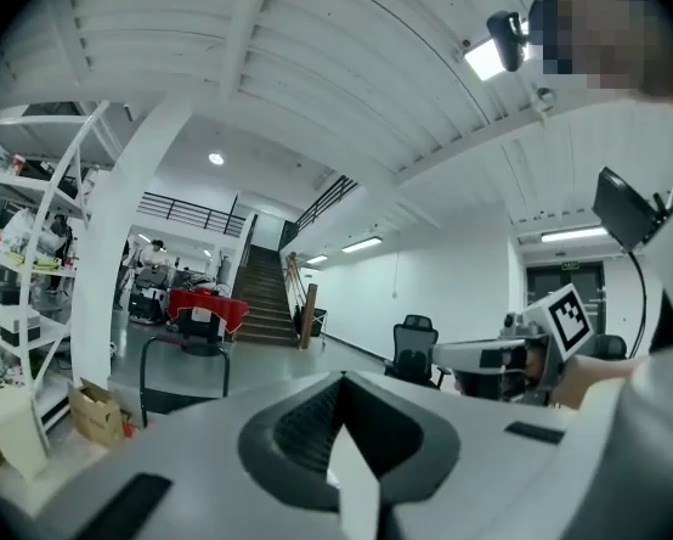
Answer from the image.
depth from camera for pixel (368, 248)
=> Roughly 433.4 cm
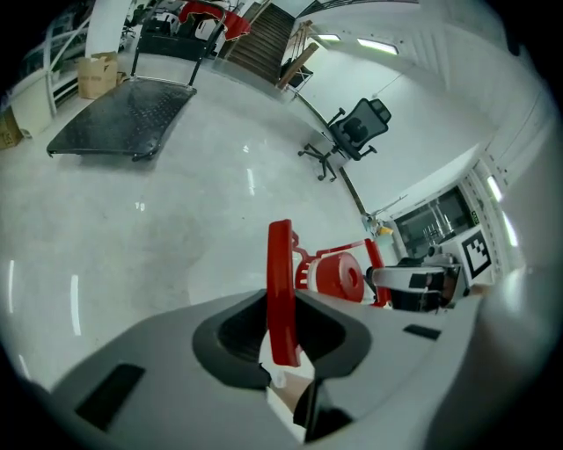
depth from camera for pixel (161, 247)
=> Roughly 40.3 cm
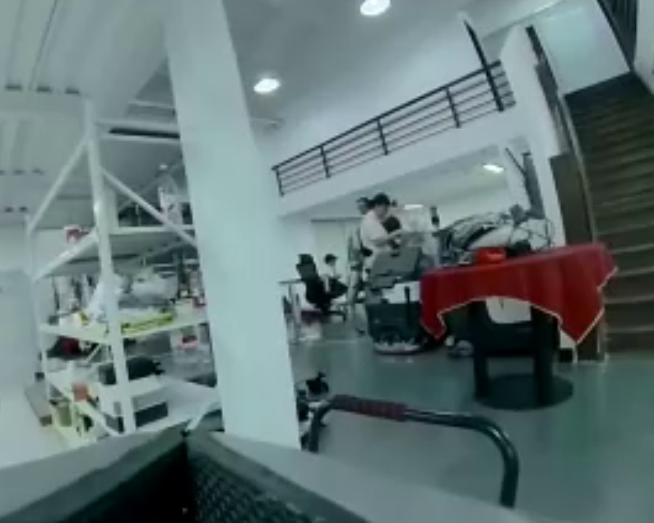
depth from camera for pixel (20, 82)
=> Roughly 192.0 cm
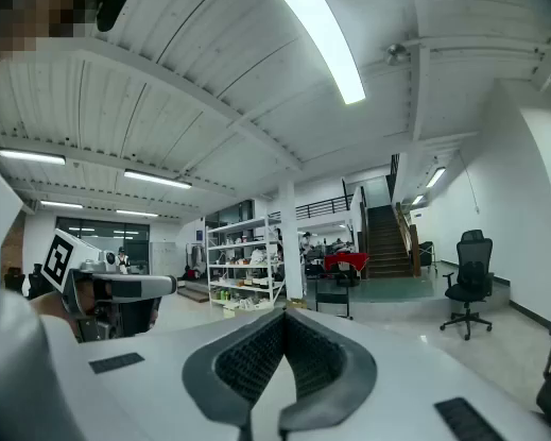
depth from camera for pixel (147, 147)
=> Roughly 202.2 cm
